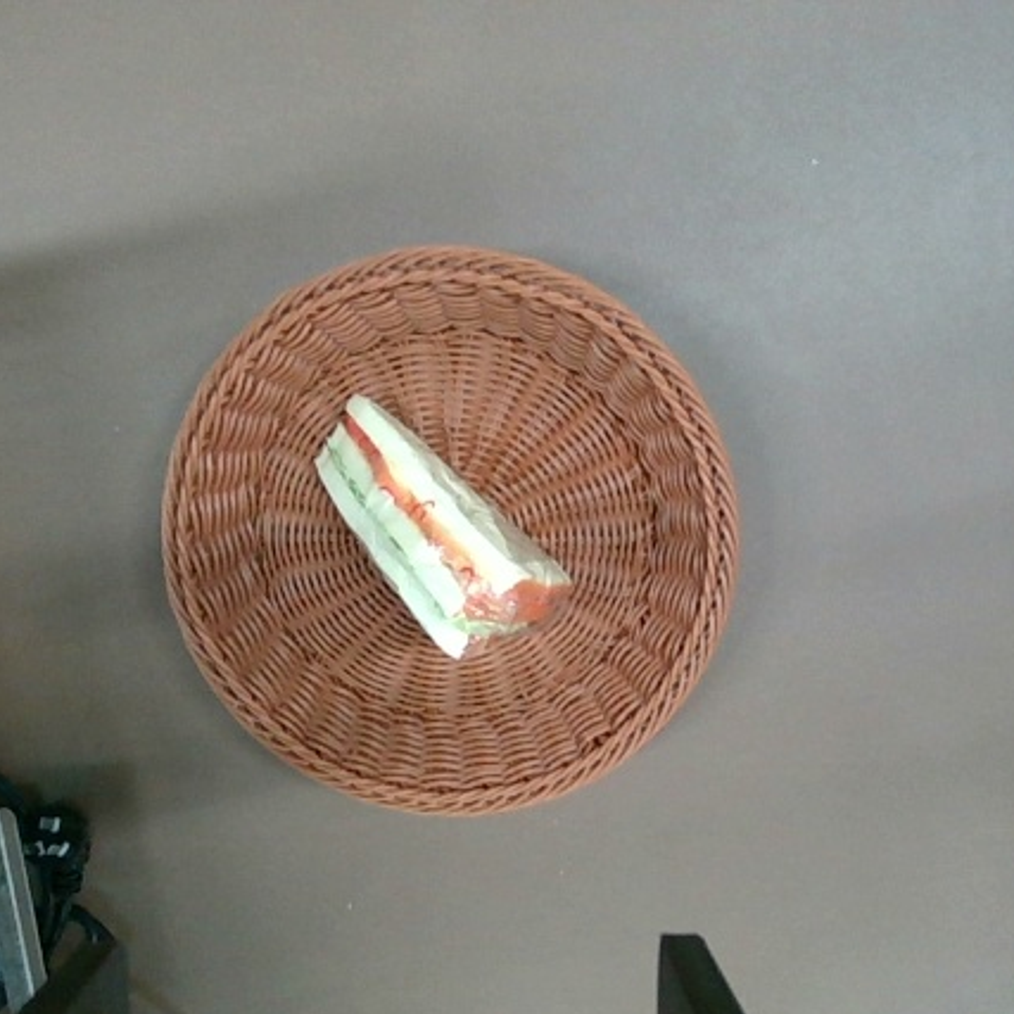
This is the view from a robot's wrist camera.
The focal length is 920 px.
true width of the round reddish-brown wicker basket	29.2 cm
